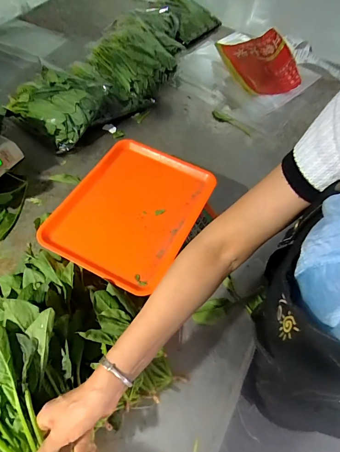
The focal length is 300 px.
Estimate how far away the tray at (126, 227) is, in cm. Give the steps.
Endpoints: (158, 151), (91, 272)
True size ≈ 26.6 cm
Apparent size = √((158 - 91)² + (272 - 151)²) = 138 px
Depth = focal length × true size / apparent size = 300 × 26.6 / 138 = 57.8 cm
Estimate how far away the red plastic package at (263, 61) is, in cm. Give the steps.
Endpoints: (229, 71), (293, 55)
True size ≈ 23.2 cm
Apparent size = √((293 - 229)² + (71 - 55)²) = 66 px
Depth = focal length × true size / apparent size = 300 × 23.2 / 66 = 105.5 cm
